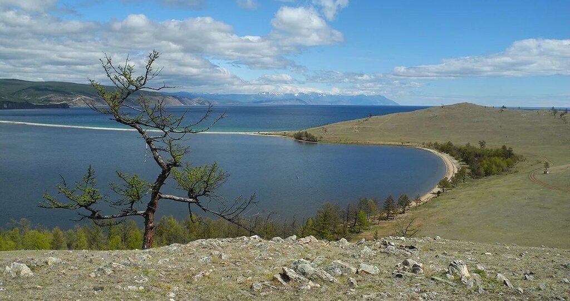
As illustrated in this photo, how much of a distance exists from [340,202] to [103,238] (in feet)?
112

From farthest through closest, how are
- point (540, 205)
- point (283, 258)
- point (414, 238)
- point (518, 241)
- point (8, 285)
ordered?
point (540, 205) → point (518, 241) → point (414, 238) → point (283, 258) → point (8, 285)

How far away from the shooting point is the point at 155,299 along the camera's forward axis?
8.09 metres

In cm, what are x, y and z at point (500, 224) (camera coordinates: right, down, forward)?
(2539, 868, 4291)

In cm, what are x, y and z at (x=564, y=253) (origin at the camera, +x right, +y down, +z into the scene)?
(1092, 401, 1423)

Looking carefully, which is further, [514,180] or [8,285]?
[514,180]

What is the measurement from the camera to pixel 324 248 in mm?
13609

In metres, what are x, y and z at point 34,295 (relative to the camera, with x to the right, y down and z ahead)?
(-5.34, 3.09, 7.78)

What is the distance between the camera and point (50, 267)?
9.72 metres

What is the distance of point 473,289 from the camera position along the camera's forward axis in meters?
9.32

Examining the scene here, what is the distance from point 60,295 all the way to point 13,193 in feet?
191

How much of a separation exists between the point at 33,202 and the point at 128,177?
45902mm

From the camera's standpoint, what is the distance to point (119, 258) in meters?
11.2

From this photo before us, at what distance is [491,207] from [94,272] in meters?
54.0

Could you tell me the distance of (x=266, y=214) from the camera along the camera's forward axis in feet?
158

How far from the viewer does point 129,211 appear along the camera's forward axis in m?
13.5

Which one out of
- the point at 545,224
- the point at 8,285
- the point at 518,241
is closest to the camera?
the point at 8,285

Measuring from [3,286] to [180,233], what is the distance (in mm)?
30332

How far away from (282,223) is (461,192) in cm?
3742

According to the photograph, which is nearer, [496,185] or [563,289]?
[563,289]

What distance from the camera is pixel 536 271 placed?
10984mm

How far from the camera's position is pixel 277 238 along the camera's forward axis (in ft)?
49.5
